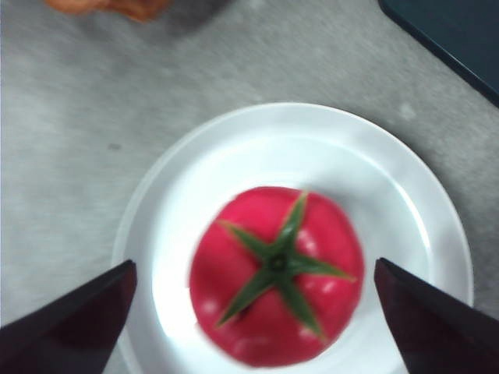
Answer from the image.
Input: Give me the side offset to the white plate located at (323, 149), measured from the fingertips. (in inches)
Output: right 1.5
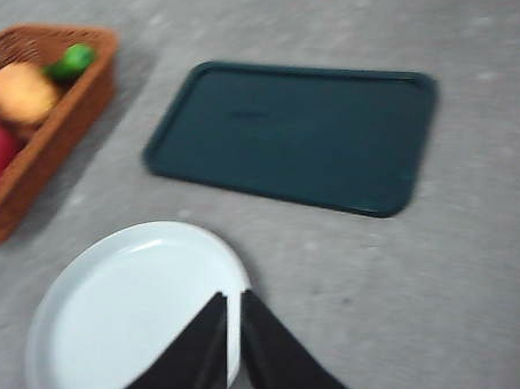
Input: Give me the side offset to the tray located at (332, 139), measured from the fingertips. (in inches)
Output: right 3.7
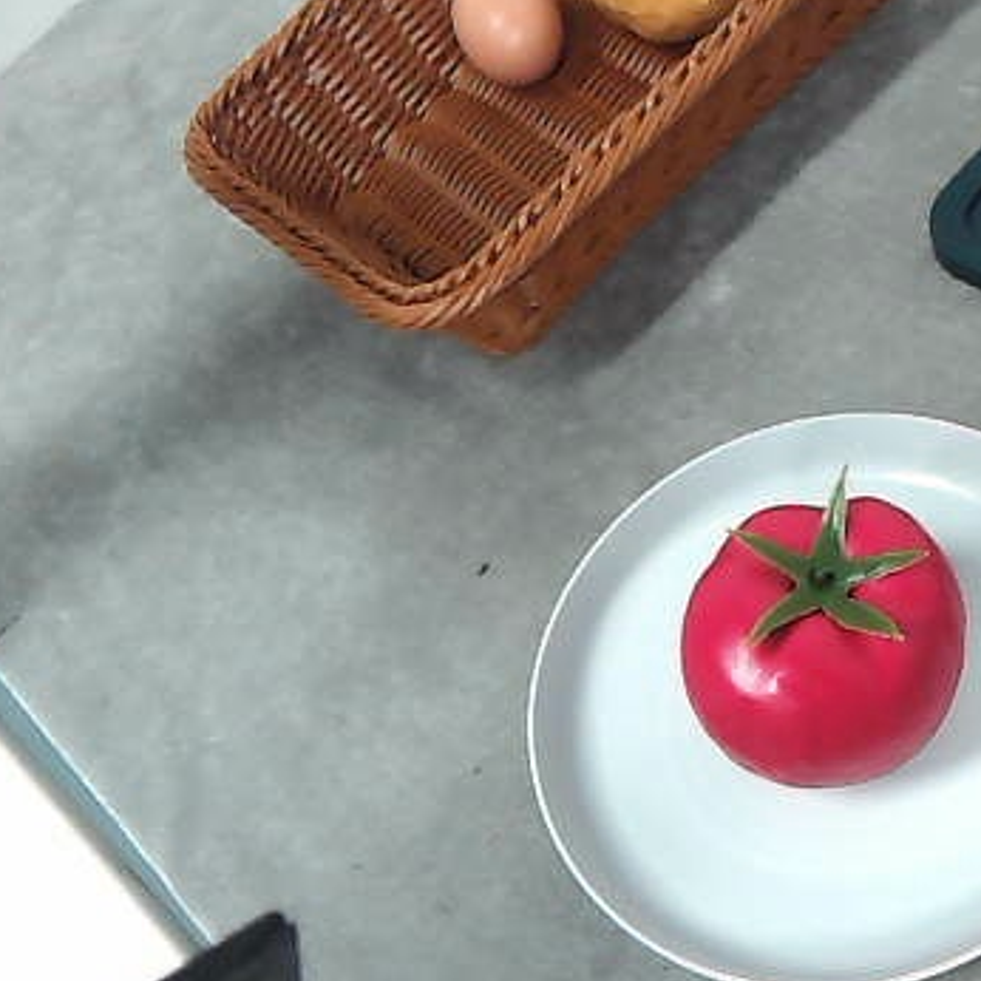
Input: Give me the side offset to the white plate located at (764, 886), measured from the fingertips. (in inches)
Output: right 1.1
